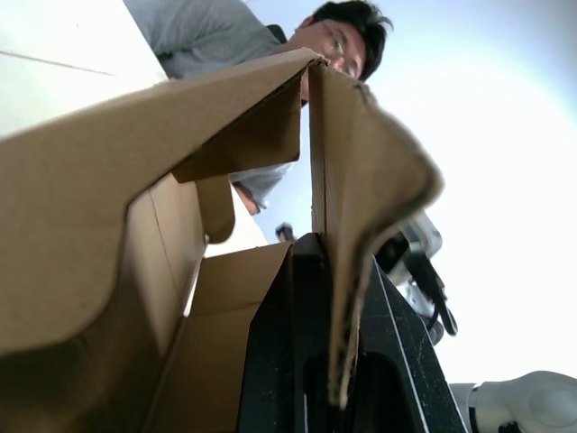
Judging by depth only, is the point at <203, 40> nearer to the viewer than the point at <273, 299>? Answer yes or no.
No.
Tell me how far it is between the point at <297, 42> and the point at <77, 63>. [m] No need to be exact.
0.67 m.
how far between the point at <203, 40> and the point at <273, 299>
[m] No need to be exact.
0.95 m.
